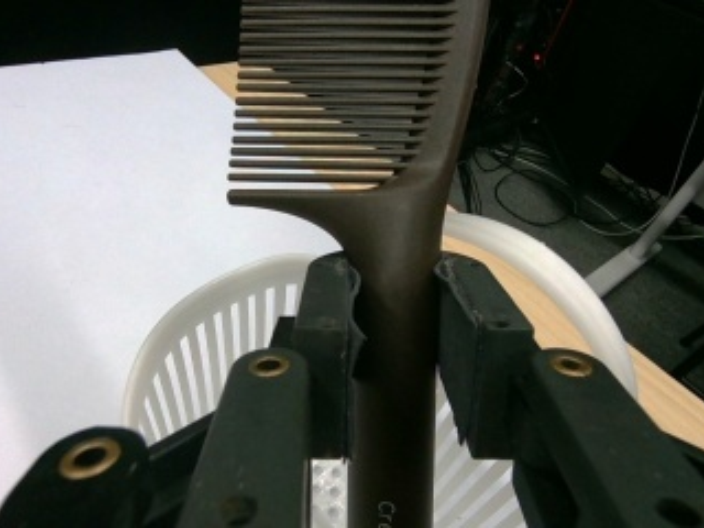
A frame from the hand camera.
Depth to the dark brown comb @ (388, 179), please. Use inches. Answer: approximately 3.5 inches
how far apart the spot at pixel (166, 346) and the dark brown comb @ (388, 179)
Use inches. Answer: approximately 3.5 inches
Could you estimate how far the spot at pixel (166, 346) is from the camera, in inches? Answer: approximately 5.5 inches
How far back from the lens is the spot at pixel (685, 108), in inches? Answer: approximately 55.1 inches
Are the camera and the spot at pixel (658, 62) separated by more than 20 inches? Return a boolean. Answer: true
